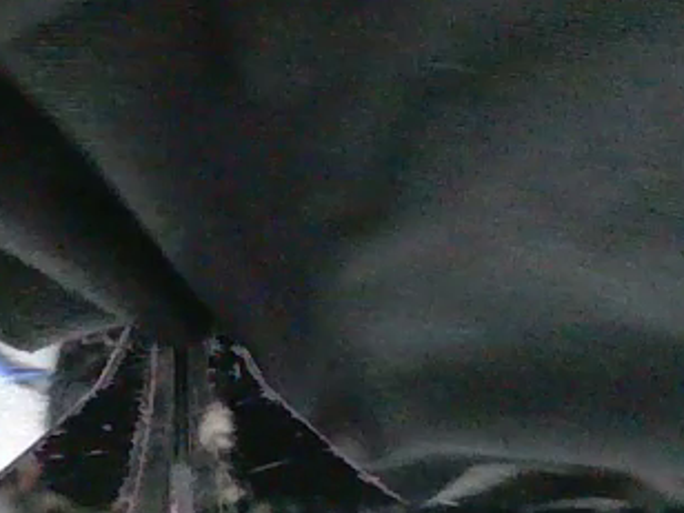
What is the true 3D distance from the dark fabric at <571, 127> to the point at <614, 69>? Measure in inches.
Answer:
0.4 inches
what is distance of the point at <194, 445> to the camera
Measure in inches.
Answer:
3.6 inches
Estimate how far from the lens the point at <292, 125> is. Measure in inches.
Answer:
4.9 inches
